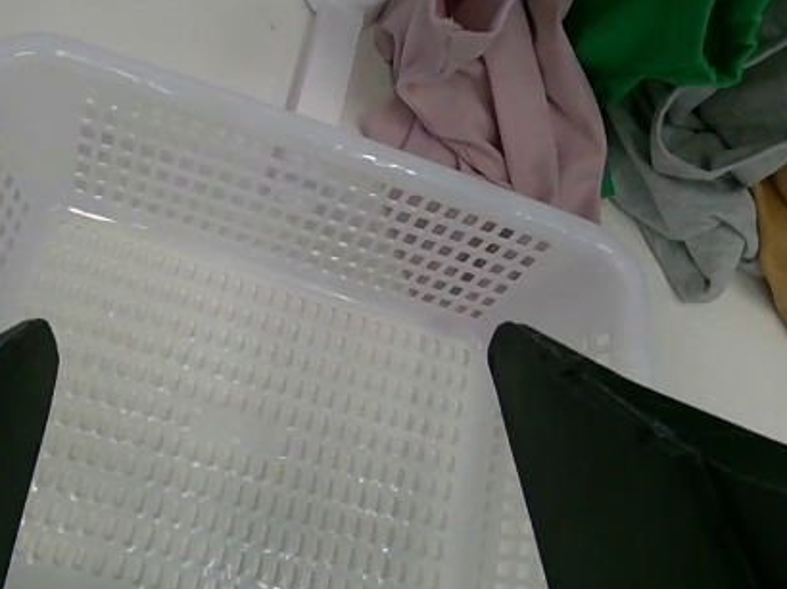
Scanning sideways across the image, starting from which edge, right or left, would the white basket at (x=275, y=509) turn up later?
right

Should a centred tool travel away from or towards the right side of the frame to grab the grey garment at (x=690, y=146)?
towards

